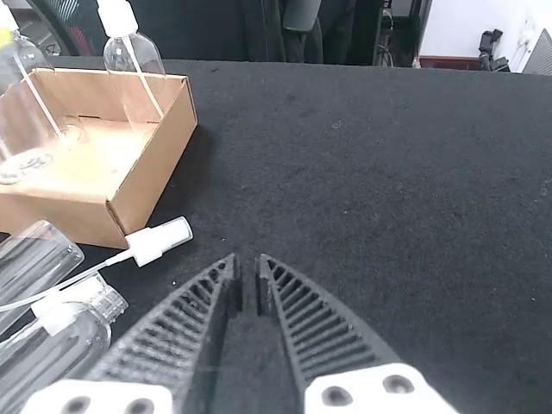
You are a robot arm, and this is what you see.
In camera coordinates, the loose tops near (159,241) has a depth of 11.6 in.
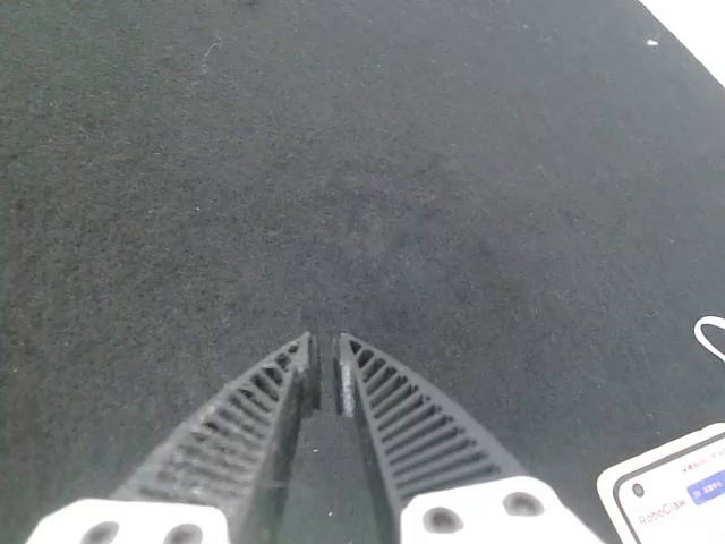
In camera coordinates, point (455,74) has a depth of 12.9 in.
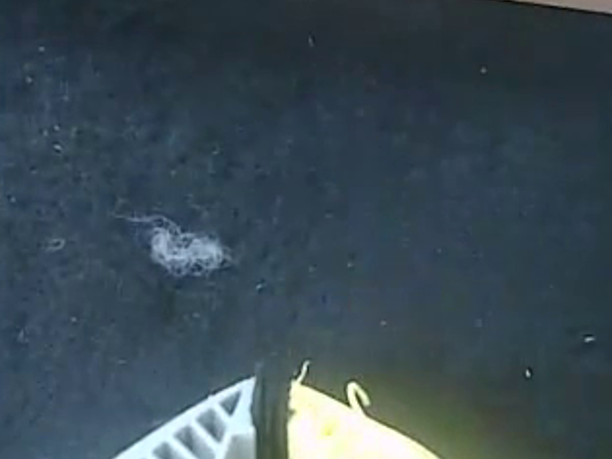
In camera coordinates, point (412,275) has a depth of 7.0 in.
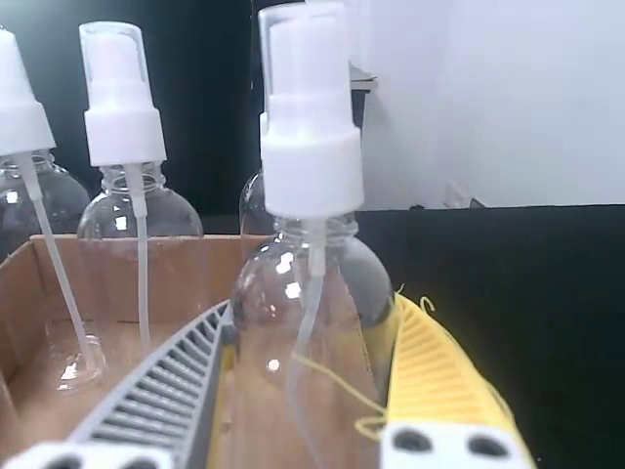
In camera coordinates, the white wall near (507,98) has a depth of 43.9 in.
